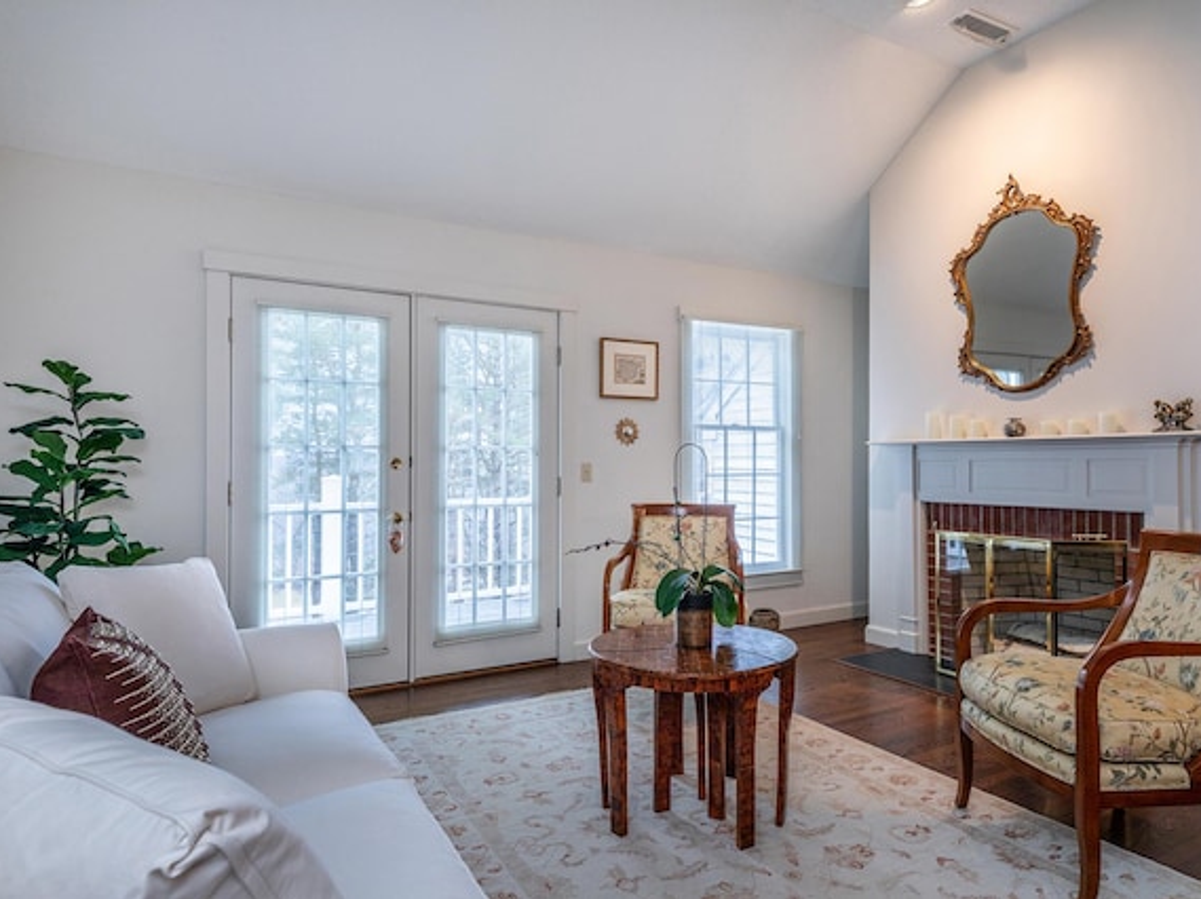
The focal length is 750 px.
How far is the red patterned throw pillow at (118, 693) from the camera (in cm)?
137.7
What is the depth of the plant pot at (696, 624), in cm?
250.4
